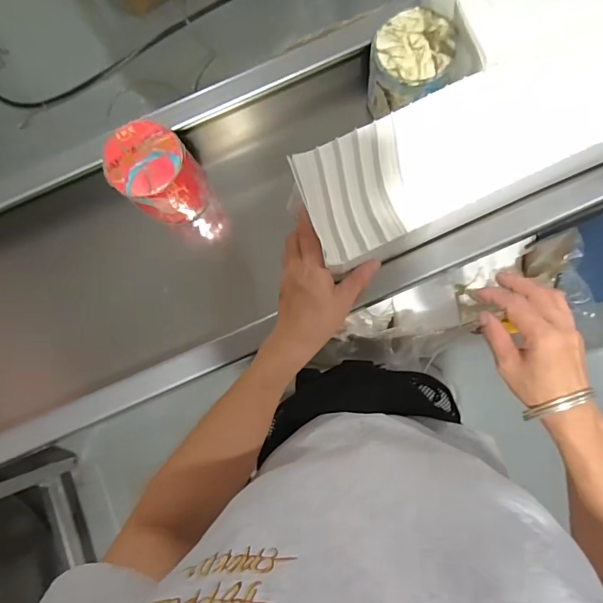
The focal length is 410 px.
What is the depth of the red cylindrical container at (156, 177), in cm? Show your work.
Edges: (109, 137), (208, 206)
Actual size ≈ 13.8 cm
Size in the image = √((208 - 109)² + (206 - 137)²) = 121 px
Depth = focal length · actual size / size in the image = 410 · 13.8 / 121 = 46.8 cm
